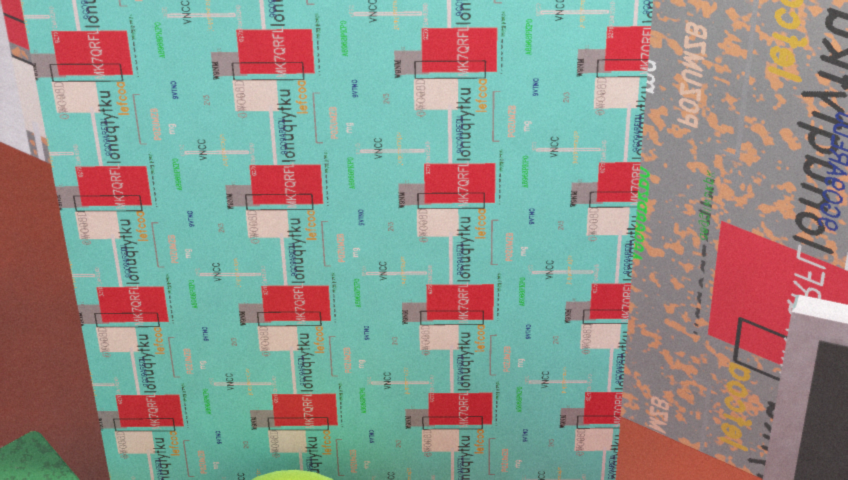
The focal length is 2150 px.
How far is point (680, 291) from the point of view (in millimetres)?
1009

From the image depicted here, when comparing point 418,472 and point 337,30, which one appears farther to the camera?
point 418,472

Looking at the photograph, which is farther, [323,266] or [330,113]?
[323,266]

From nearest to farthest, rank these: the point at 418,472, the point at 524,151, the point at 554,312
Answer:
the point at 524,151, the point at 554,312, the point at 418,472

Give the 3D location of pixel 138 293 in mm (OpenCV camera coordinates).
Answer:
(-95, 18, 717)

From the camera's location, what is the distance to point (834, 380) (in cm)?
61.7

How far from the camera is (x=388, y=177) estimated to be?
2.227ft

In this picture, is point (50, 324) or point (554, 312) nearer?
point (554, 312)

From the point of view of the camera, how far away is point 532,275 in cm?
71.0

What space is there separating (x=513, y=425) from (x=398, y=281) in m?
0.084

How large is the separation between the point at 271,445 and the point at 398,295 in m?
0.091

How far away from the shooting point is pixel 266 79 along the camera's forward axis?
25.59 inches

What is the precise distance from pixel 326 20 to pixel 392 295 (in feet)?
0.391

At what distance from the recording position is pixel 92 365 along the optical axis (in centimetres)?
74.3

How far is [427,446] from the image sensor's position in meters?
0.773

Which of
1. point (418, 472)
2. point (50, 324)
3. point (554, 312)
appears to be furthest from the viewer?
point (50, 324)

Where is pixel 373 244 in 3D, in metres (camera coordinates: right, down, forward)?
(-0.016, 0.001, 0.700)

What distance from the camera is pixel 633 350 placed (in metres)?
1.055

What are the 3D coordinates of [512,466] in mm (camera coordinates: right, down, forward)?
(32, 82, 781)

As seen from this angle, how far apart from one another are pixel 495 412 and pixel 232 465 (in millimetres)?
100

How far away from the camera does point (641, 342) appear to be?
104.8 cm

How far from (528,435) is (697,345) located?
0.903ft

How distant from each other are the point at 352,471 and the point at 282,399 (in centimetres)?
4.6
